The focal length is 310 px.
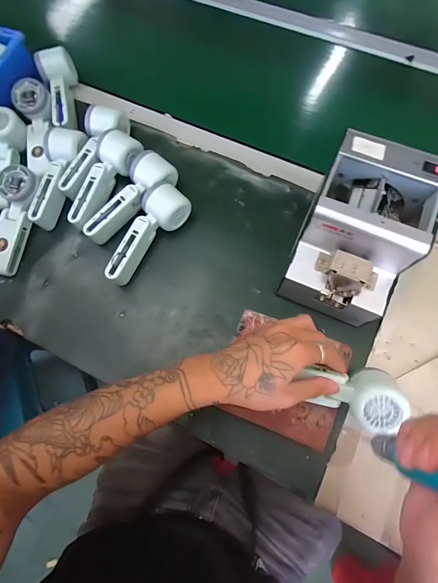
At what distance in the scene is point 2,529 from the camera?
10.21 inches

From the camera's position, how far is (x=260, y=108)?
64.8cm

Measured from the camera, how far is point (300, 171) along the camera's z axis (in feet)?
1.667

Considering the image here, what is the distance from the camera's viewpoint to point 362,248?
0.376 meters

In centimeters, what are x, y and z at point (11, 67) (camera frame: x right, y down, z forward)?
(-36.0, -39.0, 53.8)

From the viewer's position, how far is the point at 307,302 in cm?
43.7

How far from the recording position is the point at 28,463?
290 millimetres

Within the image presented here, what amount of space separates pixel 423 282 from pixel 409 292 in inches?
1.03

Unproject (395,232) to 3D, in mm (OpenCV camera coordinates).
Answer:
(185, -62, 325)

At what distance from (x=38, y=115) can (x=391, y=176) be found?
569mm

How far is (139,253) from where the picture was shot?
1.555 feet

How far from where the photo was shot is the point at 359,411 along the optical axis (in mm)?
339

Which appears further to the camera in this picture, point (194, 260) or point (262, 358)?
point (194, 260)

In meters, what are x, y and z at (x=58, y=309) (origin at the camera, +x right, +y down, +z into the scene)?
(-0.243, 0.028, 0.472)

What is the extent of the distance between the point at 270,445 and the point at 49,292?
0.390 metres

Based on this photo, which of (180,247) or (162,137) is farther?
(162,137)

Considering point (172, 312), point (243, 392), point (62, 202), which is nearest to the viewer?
point (243, 392)

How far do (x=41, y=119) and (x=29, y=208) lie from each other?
185mm

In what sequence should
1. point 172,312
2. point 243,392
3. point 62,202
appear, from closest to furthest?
point 243,392, point 172,312, point 62,202

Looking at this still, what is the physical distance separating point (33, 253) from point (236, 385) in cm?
40.0

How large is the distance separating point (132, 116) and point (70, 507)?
104.2 cm

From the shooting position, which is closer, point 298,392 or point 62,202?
point 298,392

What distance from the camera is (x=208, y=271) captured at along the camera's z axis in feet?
1.597
